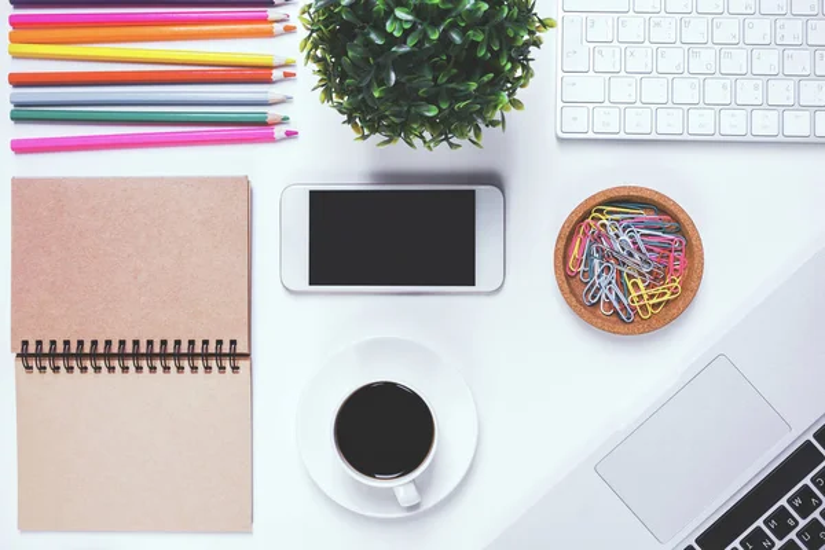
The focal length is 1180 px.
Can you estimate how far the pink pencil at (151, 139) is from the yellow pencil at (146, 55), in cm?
~5.1 cm
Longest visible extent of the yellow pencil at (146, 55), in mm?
~174 mm
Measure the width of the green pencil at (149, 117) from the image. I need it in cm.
~0.7 cm
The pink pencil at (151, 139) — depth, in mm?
~720 mm
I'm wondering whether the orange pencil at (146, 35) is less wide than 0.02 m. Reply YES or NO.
YES
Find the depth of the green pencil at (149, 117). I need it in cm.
~71.8 cm
